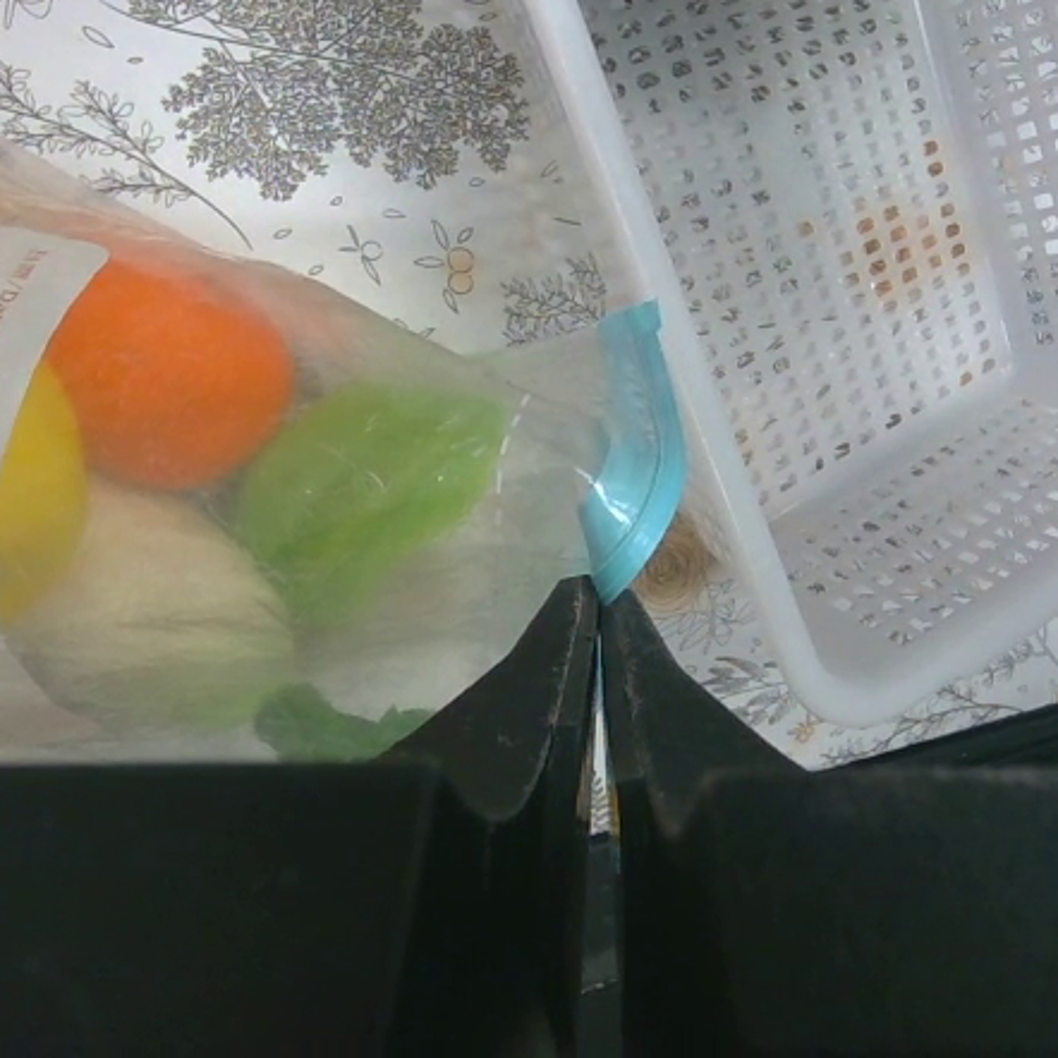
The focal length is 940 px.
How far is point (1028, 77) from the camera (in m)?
0.395
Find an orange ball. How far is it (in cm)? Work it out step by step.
Pixel: (175, 374)
Edge pixels: (110, 472), (216, 295)
Size in the image = √((216 - 110)² + (472 - 295)²) = 206 px
Real size ≈ 5.7 cm
Distance from the camera = focal length · real size / size in the image = 940 · 5.7 / 206 = 26.0 cm
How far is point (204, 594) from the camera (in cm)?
26.7
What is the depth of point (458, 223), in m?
0.333
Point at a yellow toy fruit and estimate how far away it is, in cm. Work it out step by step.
Pixel: (37, 518)
Edge pixels: (23, 612), (56, 380)
Size in the image = √((56 - 23)² + (612 - 380)²) = 234 px
Real size ≈ 6.3 cm
Distance from the camera = focal length · real size / size in the image = 940 · 6.3 / 234 = 25.3 cm
